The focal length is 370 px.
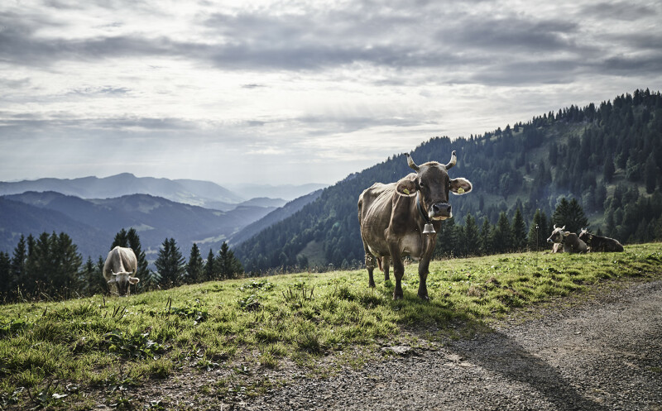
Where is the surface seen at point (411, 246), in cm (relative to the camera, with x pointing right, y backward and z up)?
(231, -1062, -116)

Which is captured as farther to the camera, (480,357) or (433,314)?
(433,314)

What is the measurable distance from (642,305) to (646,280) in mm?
4811

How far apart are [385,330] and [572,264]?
44.1 ft

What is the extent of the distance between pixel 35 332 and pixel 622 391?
10.5 meters

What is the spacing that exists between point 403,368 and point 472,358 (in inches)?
59.5

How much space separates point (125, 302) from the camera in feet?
41.0

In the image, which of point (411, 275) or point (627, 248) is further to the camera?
point (627, 248)

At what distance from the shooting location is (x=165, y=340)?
7656 millimetres

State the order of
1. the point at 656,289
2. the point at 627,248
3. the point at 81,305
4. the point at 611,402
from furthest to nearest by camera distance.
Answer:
1. the point at 627,248
2. the point at 656,289
3. the point at 81,305
4. the point at 611,402

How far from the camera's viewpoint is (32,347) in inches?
263

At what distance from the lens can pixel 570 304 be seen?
11.2 metres

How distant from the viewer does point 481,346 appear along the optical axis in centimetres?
804

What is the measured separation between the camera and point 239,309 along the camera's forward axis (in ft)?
32.6

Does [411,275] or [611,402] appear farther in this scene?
[411,275]

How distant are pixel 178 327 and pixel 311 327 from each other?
2.96m

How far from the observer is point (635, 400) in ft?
18.2

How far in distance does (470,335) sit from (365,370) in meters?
3.18

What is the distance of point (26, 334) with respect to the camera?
23.6ft

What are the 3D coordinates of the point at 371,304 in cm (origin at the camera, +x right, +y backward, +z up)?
(112, -1034, -277)

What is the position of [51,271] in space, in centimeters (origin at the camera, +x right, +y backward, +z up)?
(-5540, -7350, -1313)

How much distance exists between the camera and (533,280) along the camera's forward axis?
1362 centimetres

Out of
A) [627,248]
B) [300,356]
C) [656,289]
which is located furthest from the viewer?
[627,248]
